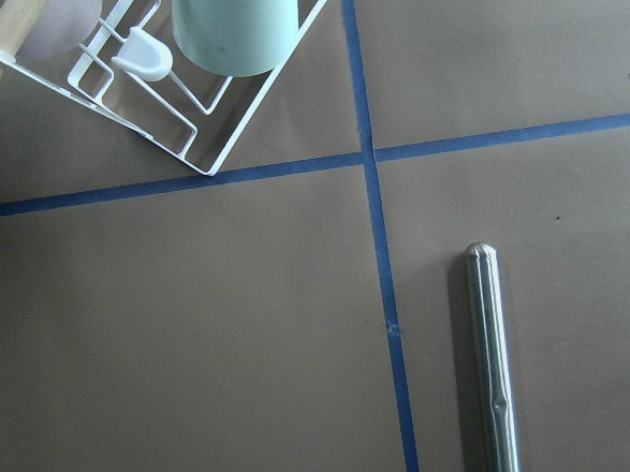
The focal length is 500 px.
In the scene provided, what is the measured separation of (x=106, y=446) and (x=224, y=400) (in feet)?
0.33

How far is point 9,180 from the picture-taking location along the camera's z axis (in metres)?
0.40

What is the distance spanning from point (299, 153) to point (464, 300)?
16.9 centimetres

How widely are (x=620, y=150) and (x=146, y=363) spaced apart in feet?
1.31

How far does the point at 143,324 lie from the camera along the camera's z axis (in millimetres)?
391

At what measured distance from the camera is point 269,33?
10.83 inches

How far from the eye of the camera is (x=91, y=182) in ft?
1.29

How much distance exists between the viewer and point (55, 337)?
1.294ft

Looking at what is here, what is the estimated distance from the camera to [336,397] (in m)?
0.39

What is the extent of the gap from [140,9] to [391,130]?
0.21 metres

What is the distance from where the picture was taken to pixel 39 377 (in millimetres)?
395

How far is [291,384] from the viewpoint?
0.39 metres

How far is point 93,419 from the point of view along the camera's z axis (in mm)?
394

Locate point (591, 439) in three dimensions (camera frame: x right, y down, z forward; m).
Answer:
(0.213, 0.156, 0.379)

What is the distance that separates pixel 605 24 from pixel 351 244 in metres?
0.26

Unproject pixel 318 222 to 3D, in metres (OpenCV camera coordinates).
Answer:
(0.003, -0.010, 0.386)

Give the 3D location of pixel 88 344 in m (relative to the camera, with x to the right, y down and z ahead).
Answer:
(-0.177, 0.085, 0.393)

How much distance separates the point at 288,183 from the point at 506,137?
0.560 feet
